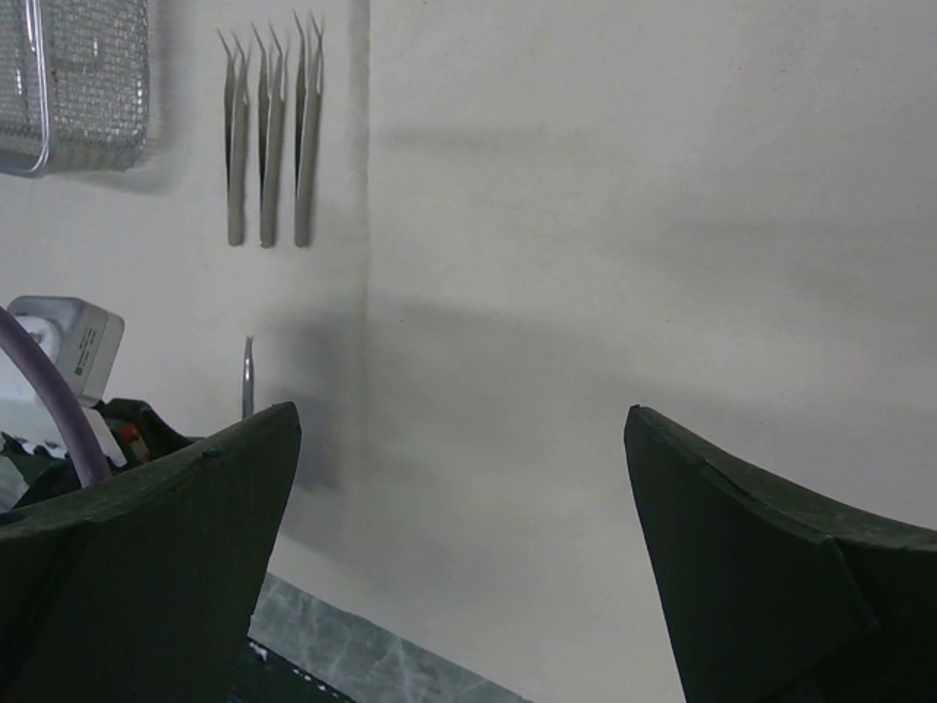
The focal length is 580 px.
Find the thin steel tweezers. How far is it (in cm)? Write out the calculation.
Position in the image: (236, 79)
Endpoints: (233, 51), (243, 242)
Span in pixels = √((243 - 233)² + (242 - 51)²) = 191 px
Real span ≈ 10.9 cm
Depth = focal length × real span / span in pixels = 580 × 10.9 / 191 = 33.1 cm
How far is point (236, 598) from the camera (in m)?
0.114
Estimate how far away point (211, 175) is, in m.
0.356
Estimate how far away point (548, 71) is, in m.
0.245
